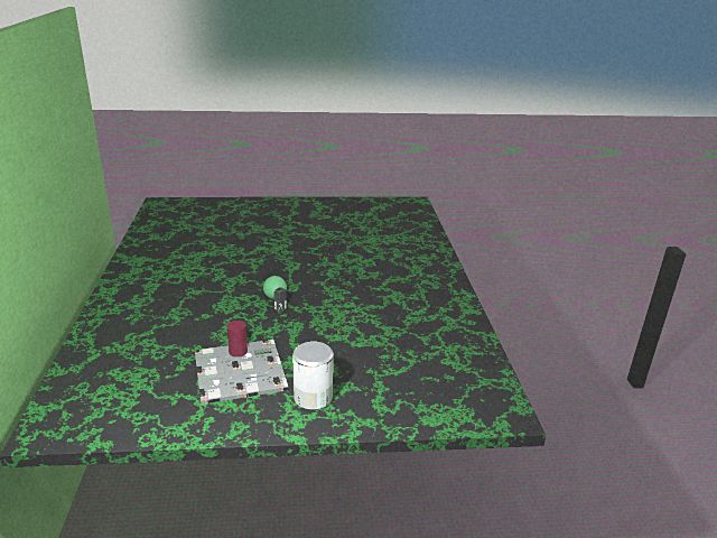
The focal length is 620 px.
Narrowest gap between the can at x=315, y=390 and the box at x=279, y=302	27 centimetres
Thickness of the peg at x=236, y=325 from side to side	4 centimetres
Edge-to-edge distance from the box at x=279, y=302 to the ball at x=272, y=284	2 centimetres
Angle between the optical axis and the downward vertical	62 deg
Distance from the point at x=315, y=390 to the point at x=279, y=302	35 centimetres
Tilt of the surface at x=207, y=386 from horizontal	0 deg
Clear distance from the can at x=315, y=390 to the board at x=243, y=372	2 centimetres
